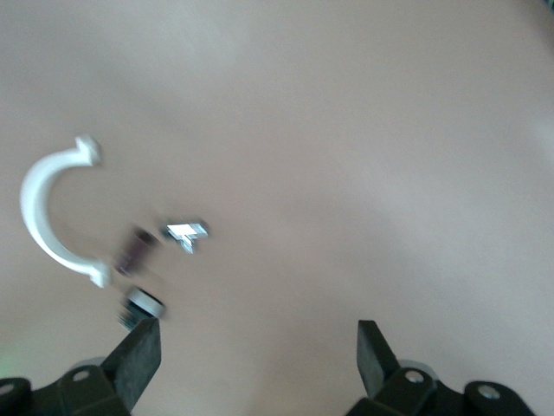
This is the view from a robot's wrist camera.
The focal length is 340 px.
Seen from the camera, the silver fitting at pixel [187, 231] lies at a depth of 0.449m.
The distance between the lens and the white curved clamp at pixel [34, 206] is 0.443m.
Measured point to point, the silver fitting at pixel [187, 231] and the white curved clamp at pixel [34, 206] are 0.207m apart.
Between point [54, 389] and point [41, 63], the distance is 0.447m.
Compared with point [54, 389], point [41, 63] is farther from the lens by 0.306m.
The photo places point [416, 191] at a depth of 0.456m.
